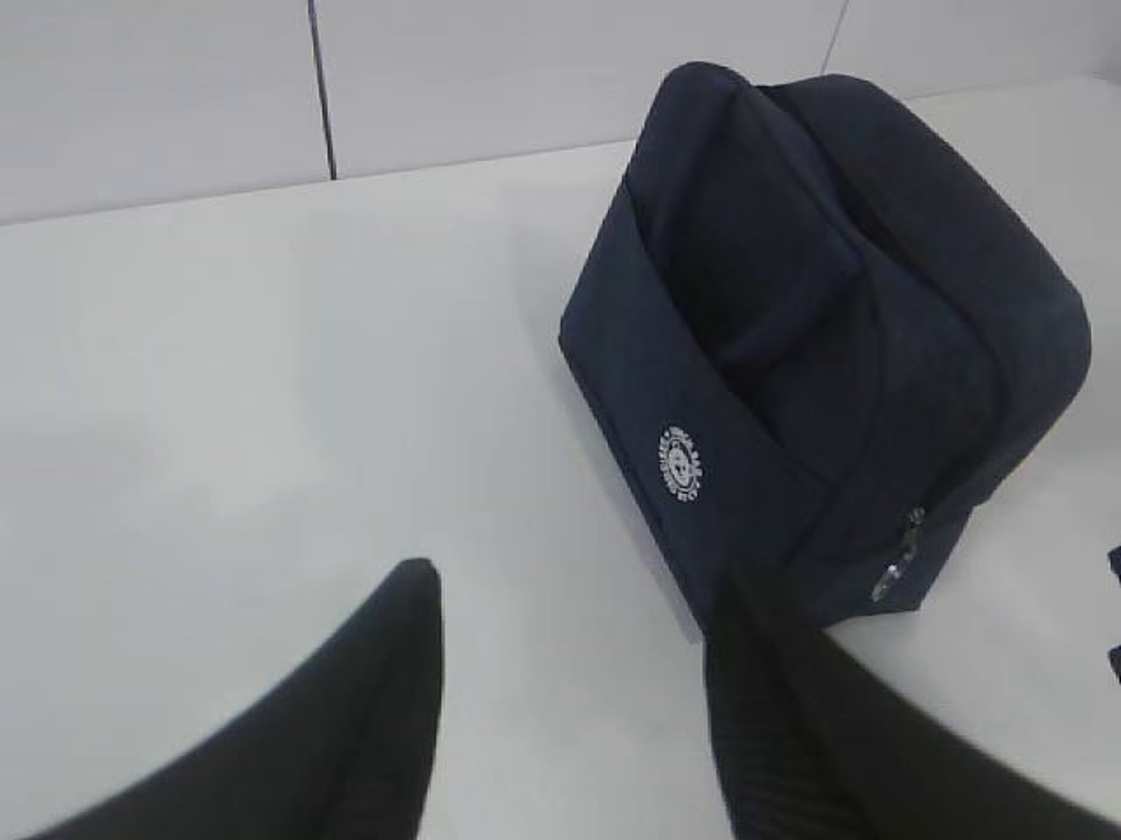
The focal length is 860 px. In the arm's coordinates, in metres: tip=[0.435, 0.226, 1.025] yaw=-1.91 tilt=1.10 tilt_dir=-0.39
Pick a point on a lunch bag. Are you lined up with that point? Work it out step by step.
Lunch bag: pixel (824, 335)
Going straight down, the gripper lands: below the image
Error right in the image ≈ 0.106 m
Error up in the image ≈ 0.173 m
Image right, in the arm's axes = (cos(yaw), sin(yaw)) = (cos(-1.91), sin(-1.91)) = (-0.333, -0.943)
Image up, in the arm's axes = (-sin(yaw), cos(yaw)) = (0.943, -0.333)
Move = error right × image right + error up × image up = 0.106 × (-0.333, -0.943) + 0.173 × (0.943, -0.333) = (0.128, -0.158) m
New position = tip + move = (0.435, 0.226) + (0.128, -0.158) = (0.563, 0.068) m
Length of the move = √(0.128² + (-0.158)²) = 0.203 m
Lined up (within 0.02 m)? 0.203 ≥ 0.02, so no
